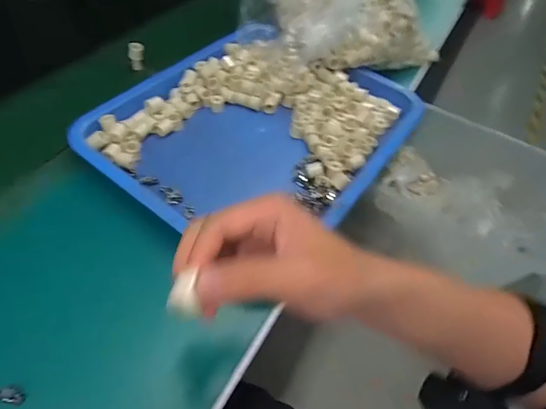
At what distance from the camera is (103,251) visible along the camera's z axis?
1.677 ft

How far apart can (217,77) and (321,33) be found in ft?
0.53

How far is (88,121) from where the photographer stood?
46.0 centimetres

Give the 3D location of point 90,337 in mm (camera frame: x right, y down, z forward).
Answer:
(-234, 170, 458)

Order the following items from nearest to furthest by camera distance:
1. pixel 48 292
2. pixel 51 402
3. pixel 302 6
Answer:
pixel 51 402 → pixel 48 292 → pixel 302 6

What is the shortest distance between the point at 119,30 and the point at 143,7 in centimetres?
7.2

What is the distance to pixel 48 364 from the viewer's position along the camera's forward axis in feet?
1.33

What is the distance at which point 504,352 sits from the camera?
0.29 m

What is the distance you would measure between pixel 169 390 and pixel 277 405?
0.16 metres

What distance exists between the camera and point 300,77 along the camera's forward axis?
589 millimetres

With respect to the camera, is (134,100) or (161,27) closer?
(134,100)

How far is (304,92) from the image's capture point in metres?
0.59

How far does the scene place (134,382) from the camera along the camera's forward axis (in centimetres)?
47.2

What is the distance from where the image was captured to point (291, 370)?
3.682 ft

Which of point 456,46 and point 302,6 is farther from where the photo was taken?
point 456,46

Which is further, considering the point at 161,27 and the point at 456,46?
the point at 456,46

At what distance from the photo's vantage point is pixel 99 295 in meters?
0.49

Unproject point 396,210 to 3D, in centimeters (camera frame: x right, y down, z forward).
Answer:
(34.8, 1.8, 108.5)

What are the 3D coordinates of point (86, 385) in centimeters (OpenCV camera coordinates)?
(-22.6, 21.9, 43.1)

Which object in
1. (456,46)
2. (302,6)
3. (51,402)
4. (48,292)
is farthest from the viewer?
(456,46)

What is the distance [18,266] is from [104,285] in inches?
4.35

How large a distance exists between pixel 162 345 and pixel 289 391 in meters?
0.72

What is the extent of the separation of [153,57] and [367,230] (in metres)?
0.73
